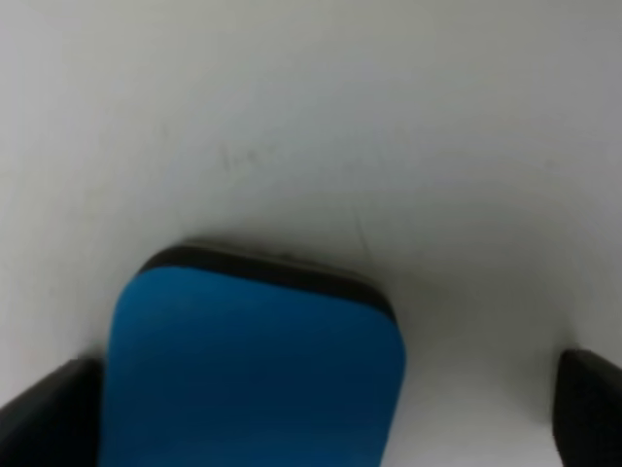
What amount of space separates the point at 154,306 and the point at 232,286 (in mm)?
15

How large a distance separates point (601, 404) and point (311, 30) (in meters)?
0.084

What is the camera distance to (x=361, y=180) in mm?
118

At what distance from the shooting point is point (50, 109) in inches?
4.37

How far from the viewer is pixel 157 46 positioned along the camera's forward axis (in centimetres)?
10.9

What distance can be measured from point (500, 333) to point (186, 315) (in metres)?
0.066

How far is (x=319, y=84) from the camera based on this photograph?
0.113 m

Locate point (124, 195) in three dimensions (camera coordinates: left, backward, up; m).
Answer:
(0.037, -0.116, 0.008)

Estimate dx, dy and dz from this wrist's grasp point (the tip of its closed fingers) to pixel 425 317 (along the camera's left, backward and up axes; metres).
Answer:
(-0.021, -0.005, 0.013)

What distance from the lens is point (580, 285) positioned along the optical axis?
125 mm

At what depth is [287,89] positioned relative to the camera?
113mm

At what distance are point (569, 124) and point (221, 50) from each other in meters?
0.069

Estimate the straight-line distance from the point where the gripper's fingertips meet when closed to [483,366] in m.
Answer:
0.035

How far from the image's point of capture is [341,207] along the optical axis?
0.389 ft

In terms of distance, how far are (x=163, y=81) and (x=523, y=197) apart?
0.074 metres

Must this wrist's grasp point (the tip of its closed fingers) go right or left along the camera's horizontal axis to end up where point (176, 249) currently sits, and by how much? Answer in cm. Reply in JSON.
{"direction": "left", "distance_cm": 2.9}

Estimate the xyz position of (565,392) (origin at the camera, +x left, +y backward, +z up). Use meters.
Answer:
(-0.049, -0.116, -0.030)

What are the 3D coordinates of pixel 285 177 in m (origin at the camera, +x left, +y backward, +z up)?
(0.006, -0.117, 0.012)

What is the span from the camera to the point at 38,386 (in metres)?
0.104

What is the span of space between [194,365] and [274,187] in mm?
37

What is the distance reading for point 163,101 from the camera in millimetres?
112
